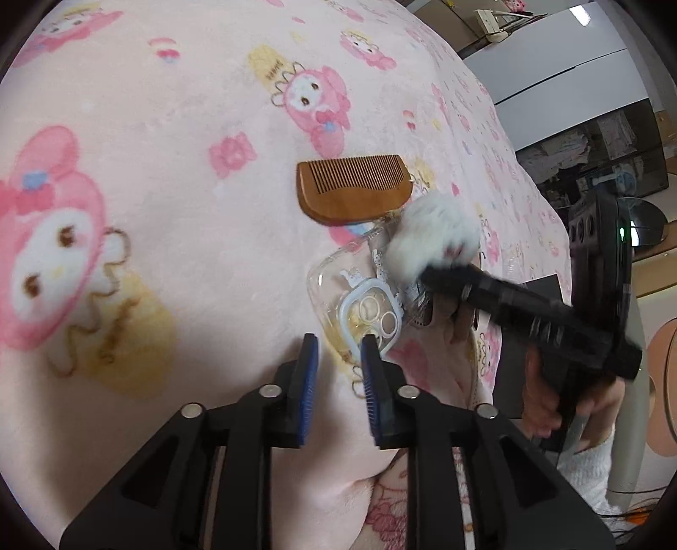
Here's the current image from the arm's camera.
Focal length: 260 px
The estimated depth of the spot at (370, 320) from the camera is 16.2 centimetres.
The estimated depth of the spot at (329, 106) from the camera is 16.4 centimetres.
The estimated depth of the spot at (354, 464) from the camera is 12.6 centimetres.
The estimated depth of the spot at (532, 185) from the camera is 89.6 centimetres.
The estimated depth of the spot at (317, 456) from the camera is 11.4 centimetres.
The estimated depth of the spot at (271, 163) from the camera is 13.3 centimetres.
